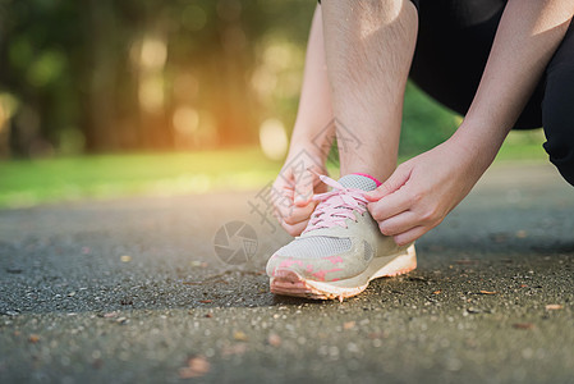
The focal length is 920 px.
Quick one: depth of the running shoe at x=338, y=247? Round it.
104 centimetres

Is the pink shoelace at x=336, y=205 less than 50 centimetres from the camera?
Nope

When you look at this photo, can you tell me which of the two, the shoe sole at x=344, y=286 or pixel x=426, y=45, is positioned farther away from the camera that took it?
Pixel x=426, y=45

Report the depth value at pixel x=472, y=9. Round it.
124 centimetres

distance from camera to the white midsole at x=371, y=272? Round it.
108 centimetres

How much distance lies between the white midsole at x=371, y=272 and the shoe sole at x=344, y=286, point to point? Round it.
7 centimetres

How far away does pixel x=301, y=149 sit from the point where this was shot? Round it.
122 centimetres

